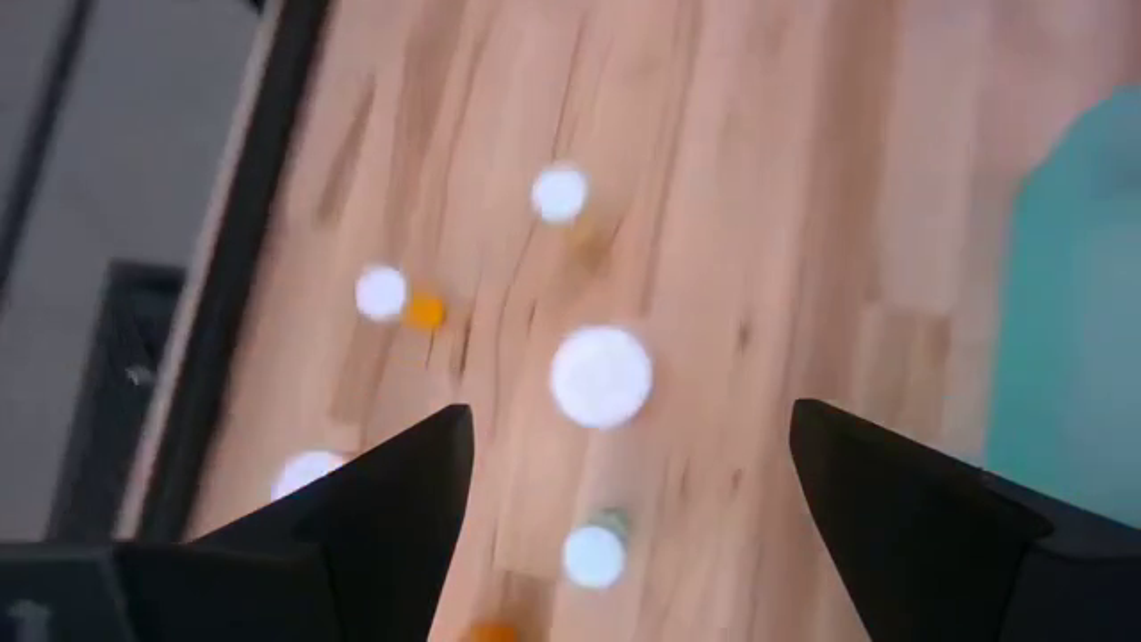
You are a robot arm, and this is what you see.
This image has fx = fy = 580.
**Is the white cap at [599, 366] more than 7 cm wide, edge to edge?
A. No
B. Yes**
A

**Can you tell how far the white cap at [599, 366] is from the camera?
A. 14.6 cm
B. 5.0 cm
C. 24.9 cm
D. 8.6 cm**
C

